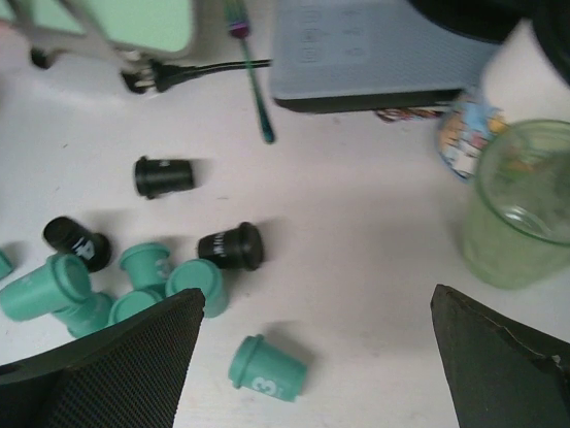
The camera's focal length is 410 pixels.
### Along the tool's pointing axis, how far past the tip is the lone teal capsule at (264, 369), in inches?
The lone teal capsule at (264, 369): 0.7in.

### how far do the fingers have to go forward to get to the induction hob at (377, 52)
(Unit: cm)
It's 25.8cm.

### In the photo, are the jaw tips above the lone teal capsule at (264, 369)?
Yes.

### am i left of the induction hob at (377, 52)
yes

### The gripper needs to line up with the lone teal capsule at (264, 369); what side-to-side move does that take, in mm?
Close to 26mm to the left.

